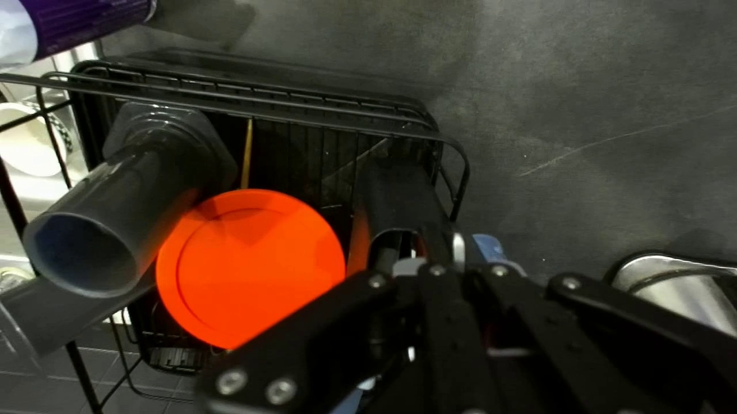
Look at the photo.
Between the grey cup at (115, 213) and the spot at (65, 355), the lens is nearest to the grey cup at (115, 213).
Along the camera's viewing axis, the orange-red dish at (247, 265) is 38cm out.
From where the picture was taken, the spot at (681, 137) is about 36cm away.
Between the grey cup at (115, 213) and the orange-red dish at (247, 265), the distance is 14cm.
